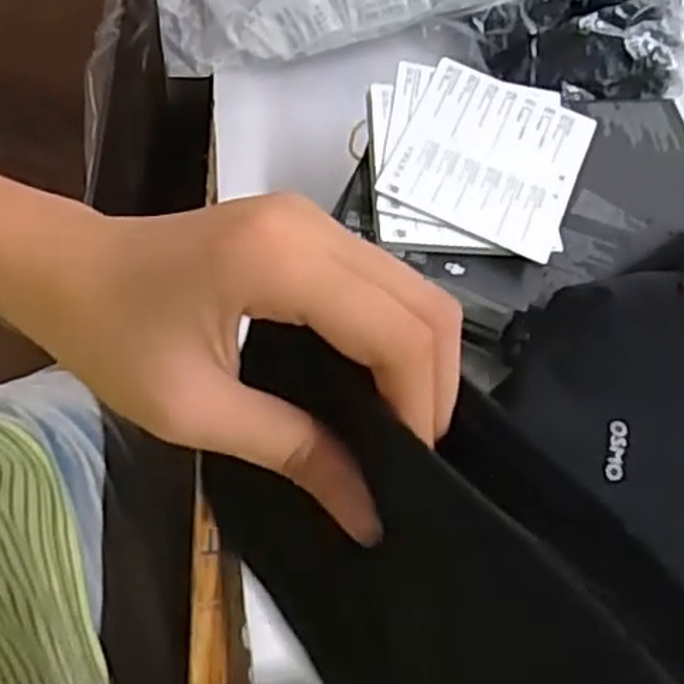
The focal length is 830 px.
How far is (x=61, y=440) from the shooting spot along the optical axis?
1.609 ft

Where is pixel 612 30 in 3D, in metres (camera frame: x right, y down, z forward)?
(0.170, -0.197, 0.514)

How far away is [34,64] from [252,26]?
54.0 cm

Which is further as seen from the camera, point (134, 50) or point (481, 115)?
point (134, 50)

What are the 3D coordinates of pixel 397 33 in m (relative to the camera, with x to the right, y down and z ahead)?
(0.038, -0.209, 0.543)

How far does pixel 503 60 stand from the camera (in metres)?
0.526

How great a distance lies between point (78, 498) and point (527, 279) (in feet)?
0.917

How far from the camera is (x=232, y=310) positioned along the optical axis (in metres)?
0.206

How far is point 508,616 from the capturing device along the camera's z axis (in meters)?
0.174

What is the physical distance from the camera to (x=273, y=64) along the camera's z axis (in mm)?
533

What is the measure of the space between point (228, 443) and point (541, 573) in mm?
86

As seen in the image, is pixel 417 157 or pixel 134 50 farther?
pixel 134 50

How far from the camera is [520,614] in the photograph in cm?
17.0

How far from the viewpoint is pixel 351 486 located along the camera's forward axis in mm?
217

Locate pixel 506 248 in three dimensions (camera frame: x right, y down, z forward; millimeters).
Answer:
(80, -48, 414)

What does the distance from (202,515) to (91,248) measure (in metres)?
0.220

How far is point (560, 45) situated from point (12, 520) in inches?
16.67

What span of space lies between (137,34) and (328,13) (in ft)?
1.062

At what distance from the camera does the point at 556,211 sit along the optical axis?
0.430m

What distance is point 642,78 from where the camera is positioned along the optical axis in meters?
0.522
